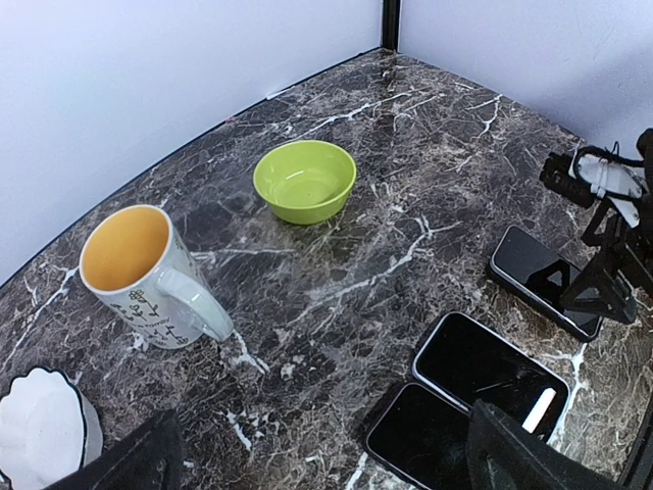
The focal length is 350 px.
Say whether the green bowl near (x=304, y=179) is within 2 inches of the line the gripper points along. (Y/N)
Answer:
Y
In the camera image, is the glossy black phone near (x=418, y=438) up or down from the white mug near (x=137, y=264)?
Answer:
down
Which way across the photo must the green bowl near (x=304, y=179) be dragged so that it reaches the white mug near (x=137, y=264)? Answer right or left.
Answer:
left
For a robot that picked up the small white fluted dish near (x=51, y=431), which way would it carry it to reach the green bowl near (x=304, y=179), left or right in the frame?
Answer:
right
